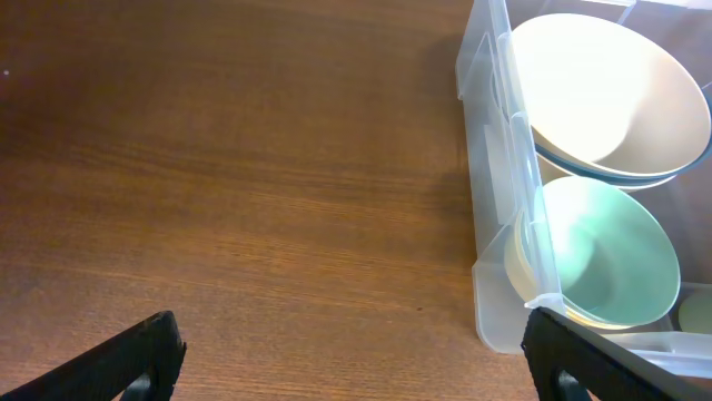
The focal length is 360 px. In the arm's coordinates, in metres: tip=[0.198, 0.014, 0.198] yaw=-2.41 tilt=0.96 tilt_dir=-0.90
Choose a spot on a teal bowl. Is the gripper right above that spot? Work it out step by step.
Teal bowl: at (612, 251)
Going straight down, the gripper lands at: (329, 373)
Offset right in the image: about 0.242 m
Offset up in the image: about 0.097 m
Image right, in the arm's axes = (cos(yaw), sin(yaw)) = (cos(-2.41), sin(-2.41)) = (-0.744, -0.668)
Image up, in the arm's axes = (-sin(yaw), cos(yaw)) = (0.668, -0.744)
Move = offset right * image right + offset up * image up = 0.242 * (-0.744, -0.668) + 0.097 * (0.668, -0.744) = (-0.115, -0.234) m
Target = tip + move = (0.198, 0.014) + (-0.115, -0.234) = (0.083, -0.220) m
Distance to move = sqrt((-0.115)^2 + (-0.234)^2) = 0.261 m
Lined up (within 0.02 m)? 0.261 >= 0.02, so no
